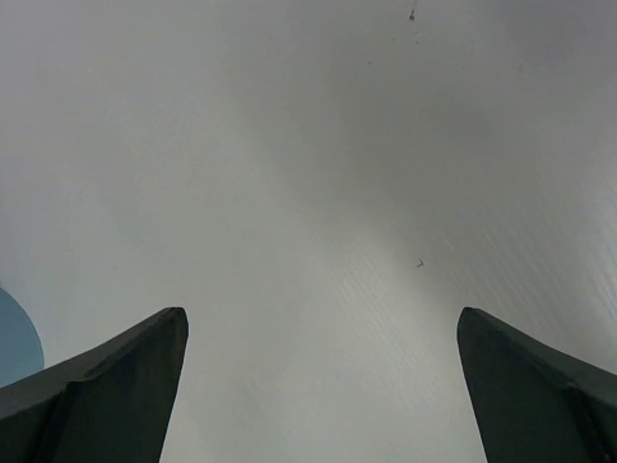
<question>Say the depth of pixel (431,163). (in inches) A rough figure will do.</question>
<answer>I'd say 10 in.</answer>
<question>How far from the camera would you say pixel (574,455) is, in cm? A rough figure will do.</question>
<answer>That's 8 cm.</answer>
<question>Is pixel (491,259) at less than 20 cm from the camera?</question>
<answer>no</answer>
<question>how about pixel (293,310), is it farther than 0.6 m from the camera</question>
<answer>no</answer>
